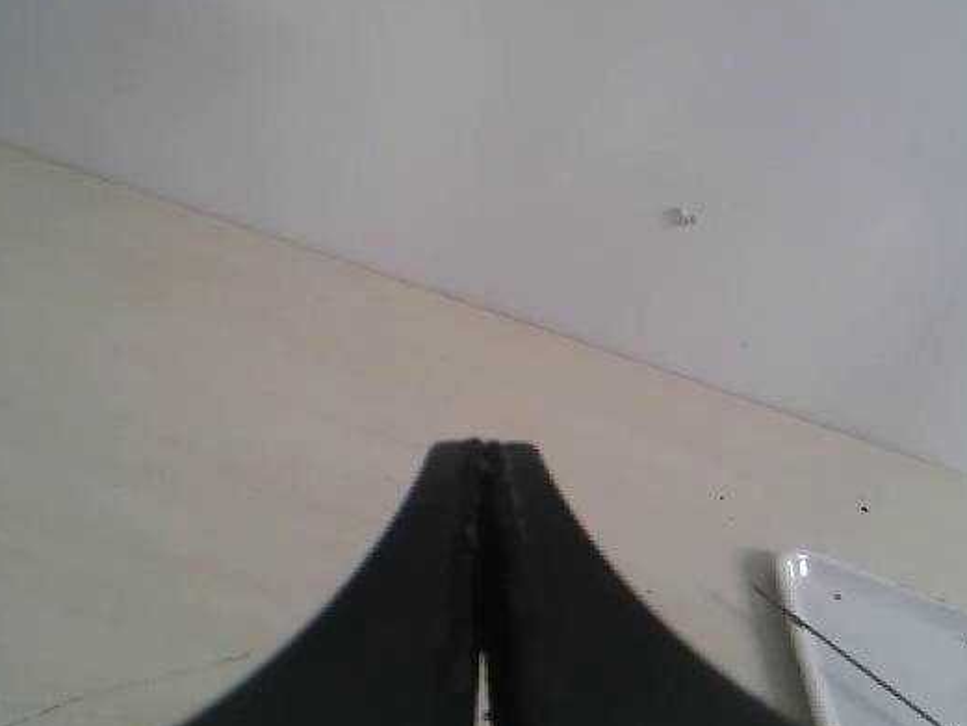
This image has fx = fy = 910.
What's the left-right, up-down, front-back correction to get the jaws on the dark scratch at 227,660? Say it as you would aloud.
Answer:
ninety-nine millimetres to the left / one hundred ninety-three millimetres down / one hundred seventy-six millimetres forward
